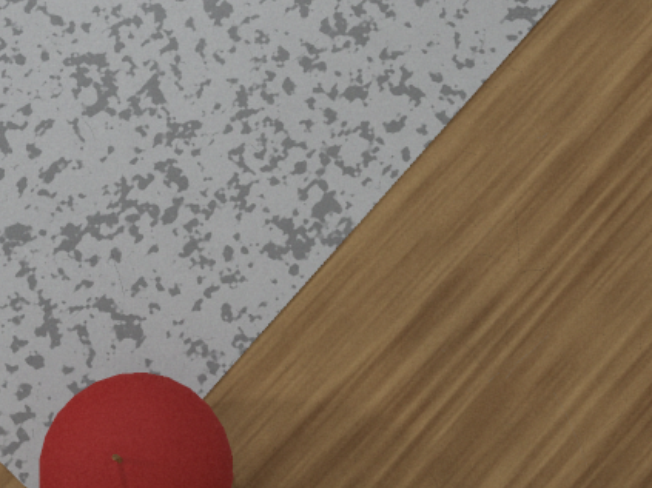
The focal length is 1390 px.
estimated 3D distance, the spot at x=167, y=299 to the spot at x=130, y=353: 3 centimeters.
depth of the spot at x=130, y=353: 66 centimeters.
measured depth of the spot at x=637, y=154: 68 centimeters.
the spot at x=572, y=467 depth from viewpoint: 64 centimeters.
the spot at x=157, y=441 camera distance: 57 centimeters.
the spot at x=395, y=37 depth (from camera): 70 centimeters.
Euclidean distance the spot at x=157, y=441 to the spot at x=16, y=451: 11 centimeters.
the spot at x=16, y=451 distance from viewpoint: 65 centimeters.
